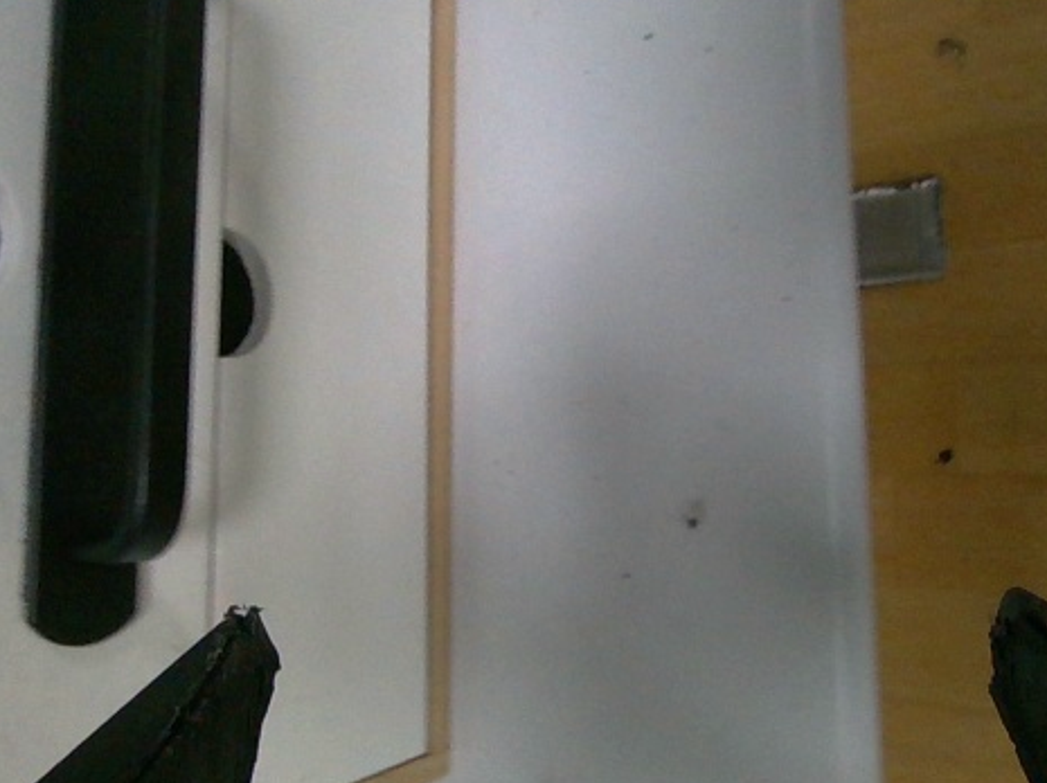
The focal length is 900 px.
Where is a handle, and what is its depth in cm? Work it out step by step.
Pixel: (120, 264)
Edges: (40, 249), (195, 257)
Size in pixels = √((195 - 40)² + (257 - 249)²) = 155 px
True size ≈ 4.1 cm
Distance from the camera = focal length × true size / size in pixels = 900 × 4.1 / 155 = 23.8 cm
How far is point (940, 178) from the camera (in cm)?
100.7
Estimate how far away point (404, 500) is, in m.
0.346
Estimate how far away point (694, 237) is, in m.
0.327
